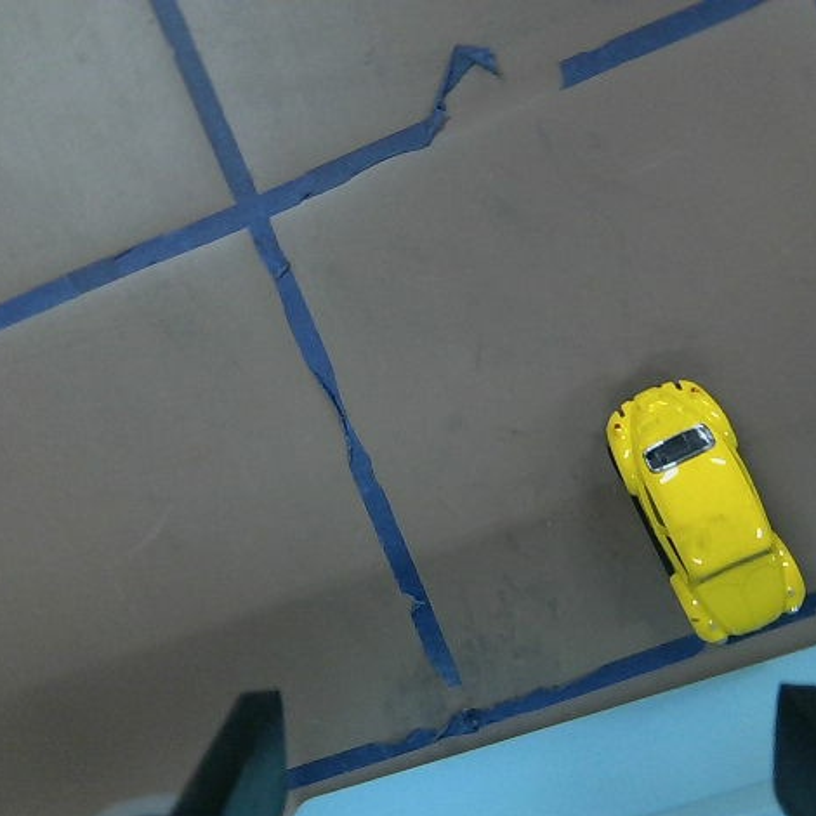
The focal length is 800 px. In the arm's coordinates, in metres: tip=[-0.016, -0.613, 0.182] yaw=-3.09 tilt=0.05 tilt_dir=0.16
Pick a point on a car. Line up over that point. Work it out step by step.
Car: pixel (730, 565)
Where the gripper would land: (517, 511)
Error right in the picture ≈ 0.079 m
Error up in the picture ≈ -0.012 m
Picture right, in the arm's axes = (cos(yaw), sin(yaw)) = (cos(-3.09), sin(-3.09)) = (-0.999, -0.052)
Picture up, in the arm's axes = (-sin(yaw), cos(yaw)) = (0.052, -0.999)
Move = error right · picture right + error up · picture up = 0.079 · (-0.999, -0.052) + (-0.012) · (0.052, -0.999) = (-0.080, 0.008) m
Goal = tip + move = (-0.016, -0.613) + (-0.080, 0.008) = (-0.096, -0.605) m
Length of the move = √((-0.080)² + 0.008²) = 0.080 m
Lined up already (within 0.02 m)? 0.080 ≥ 0.02, so no
